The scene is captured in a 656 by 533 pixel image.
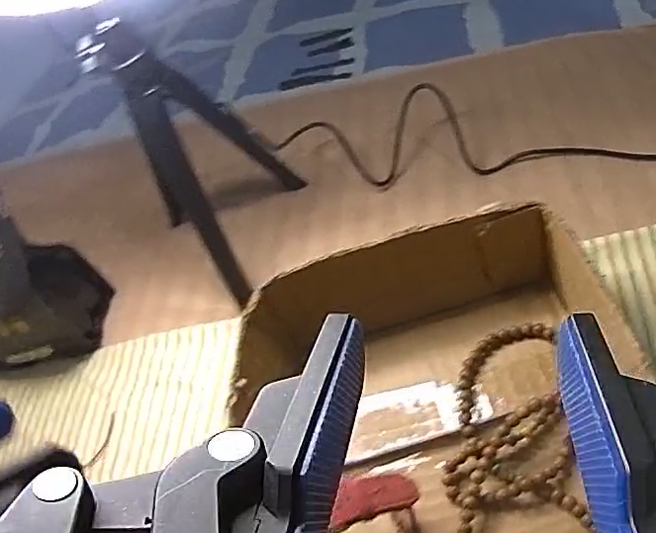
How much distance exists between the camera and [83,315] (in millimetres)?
424

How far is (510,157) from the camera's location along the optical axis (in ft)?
1.359

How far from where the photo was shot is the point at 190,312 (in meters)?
0.425

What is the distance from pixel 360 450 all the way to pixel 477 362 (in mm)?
76

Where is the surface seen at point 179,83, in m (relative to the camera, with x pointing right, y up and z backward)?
(-0.099, 0.114, -0.375)

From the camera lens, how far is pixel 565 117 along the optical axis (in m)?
0.424

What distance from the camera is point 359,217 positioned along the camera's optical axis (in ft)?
1.411

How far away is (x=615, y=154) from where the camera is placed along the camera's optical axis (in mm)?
380

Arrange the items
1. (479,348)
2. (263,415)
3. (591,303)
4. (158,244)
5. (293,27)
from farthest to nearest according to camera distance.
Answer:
(293,27)
(158,244)
(479,348)
(591,303)
(263,415)

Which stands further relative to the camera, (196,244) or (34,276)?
(196,244)

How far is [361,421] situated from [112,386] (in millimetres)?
185

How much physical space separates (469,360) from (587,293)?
7.2 cm

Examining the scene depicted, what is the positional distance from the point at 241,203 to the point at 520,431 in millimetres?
294

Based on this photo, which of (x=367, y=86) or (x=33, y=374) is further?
(x=367, y=86)

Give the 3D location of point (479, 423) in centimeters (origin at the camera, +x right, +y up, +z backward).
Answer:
(7.1, -7.9, -28.8)

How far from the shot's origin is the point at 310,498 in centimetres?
7.9

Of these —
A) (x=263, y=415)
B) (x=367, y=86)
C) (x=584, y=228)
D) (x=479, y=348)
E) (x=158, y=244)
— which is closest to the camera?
(x=263, y=415)

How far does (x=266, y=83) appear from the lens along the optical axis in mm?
625

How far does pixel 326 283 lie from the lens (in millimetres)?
324

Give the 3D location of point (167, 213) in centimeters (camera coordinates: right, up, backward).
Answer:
(-13.4, 4.1, -49.6)

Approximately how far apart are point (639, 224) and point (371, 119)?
24.7 cm

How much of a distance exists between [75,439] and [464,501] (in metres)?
0.258

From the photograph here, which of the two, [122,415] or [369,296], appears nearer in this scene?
[369,296]
